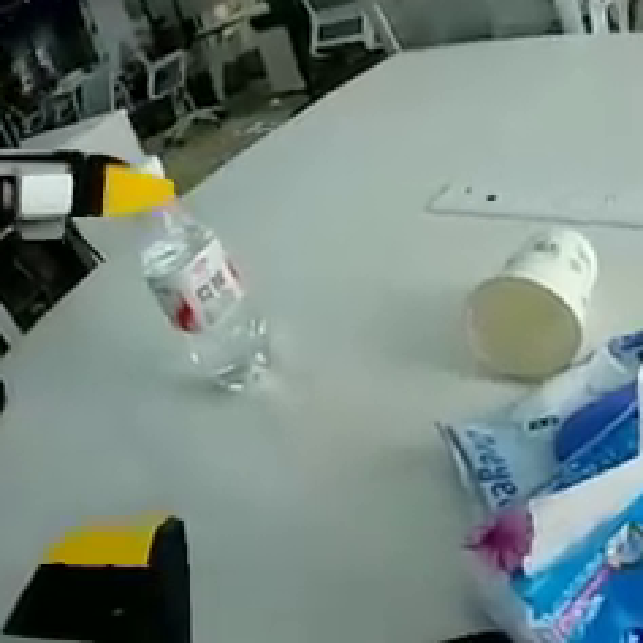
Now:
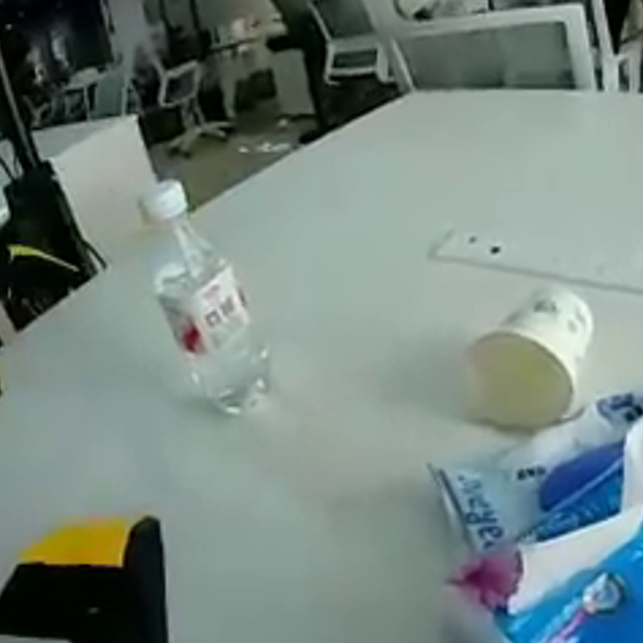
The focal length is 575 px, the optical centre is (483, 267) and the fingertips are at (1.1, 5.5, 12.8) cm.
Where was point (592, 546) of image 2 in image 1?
[612, 495]
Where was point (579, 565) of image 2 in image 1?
[599, 517]
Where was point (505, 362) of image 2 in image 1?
[509, 308]
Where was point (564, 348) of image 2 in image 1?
[568, 289]
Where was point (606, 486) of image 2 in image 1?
[622, 430]
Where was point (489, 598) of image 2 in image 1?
[507, 560]
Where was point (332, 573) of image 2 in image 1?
[344, 547]
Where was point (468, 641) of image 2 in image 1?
[486, 609]
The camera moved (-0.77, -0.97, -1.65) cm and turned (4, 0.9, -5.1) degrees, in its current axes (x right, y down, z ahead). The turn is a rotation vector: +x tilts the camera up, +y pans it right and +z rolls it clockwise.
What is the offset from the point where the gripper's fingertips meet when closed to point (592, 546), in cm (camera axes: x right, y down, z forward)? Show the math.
In image 1: (612, 495)
Lens distortion: too large to triangulate
Depth: about 18.5 cm
Right of the camera: about 3.9 cm
Down from the camera: about 9.9 cm
From the fingertips = (right, down, depth) - fingertips = (3.9, 9.9, 18.5) - (1.1, 5.5, 12.8) = (2.8, 4.4, 5.7) cm
Between the fingers? no
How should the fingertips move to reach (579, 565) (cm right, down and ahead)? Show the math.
In image 1: (599, 517)
Lens distortion: too large to triangulate
Depth: about 18.9 cm
Right of the camera: about 3.5 cm
Down from the camera: about 11.0 cm
From the fingertips = (right, down, depth) - fingertips = (3.5, 11.0, 18.9) - (1.1, 5.5, 12.8) = (2.4, 5.5, 6.1) cm
Between the fingers? no
